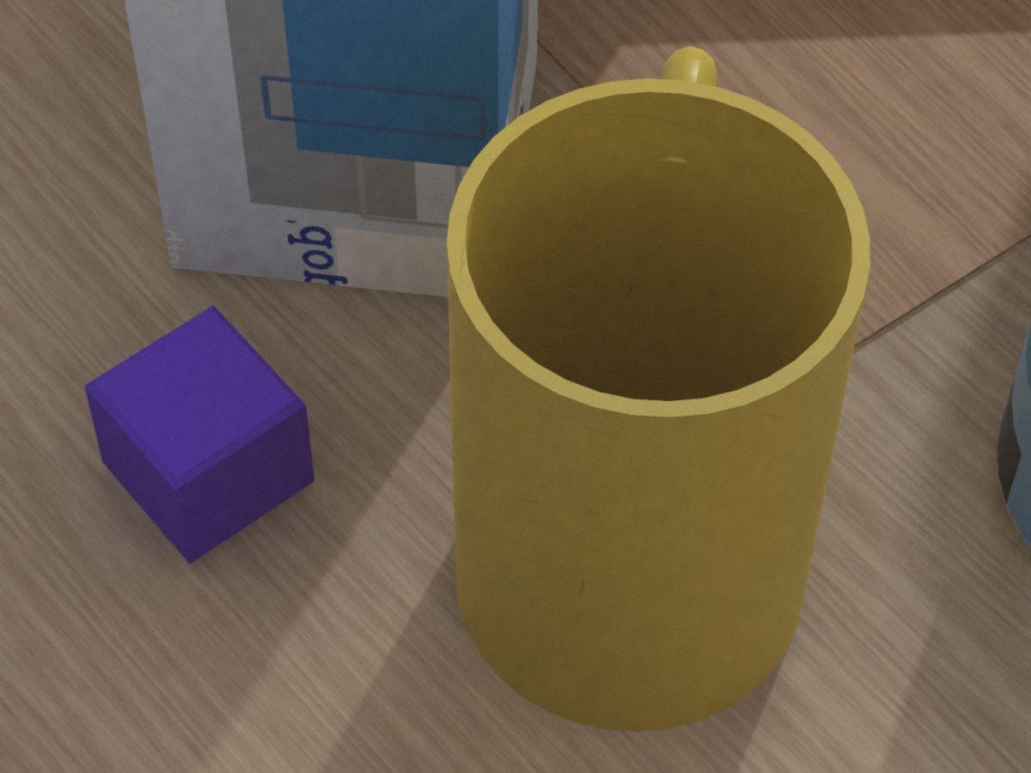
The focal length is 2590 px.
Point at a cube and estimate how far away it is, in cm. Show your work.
Position in the image: (201, 433)
Edge pixels: (146, 347), (259, 517)
Span in the image = √((259 − 146)² + (517 − 347)²) = 204 px
Real span ≈ 4.2 cm
Depth = focal length × real span ÷ span in the image = 2590 × 4.2 ÷ 204 = 53.3 cm
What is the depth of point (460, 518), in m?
0.483
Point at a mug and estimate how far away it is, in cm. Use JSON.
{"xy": [646, 299], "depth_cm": 49.7}
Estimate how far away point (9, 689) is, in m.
0.506
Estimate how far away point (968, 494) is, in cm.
53.2
